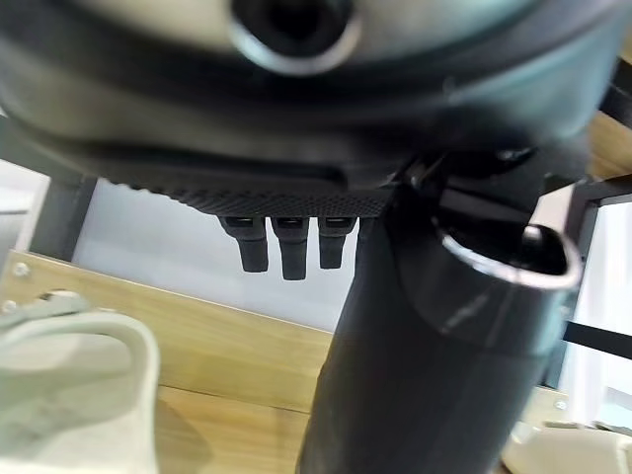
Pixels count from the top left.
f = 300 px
Estimate the distance between the camera and the spot at pixel x=373, y=317.
=> I'd say 6.1 cm.
Depth reading at the spot at pixel x=75, y=155?
=> That's 5.6 cm.
How far does the camera sit from the spot at pixel x=47, y=92?
=> Approximately 4.6 cm.
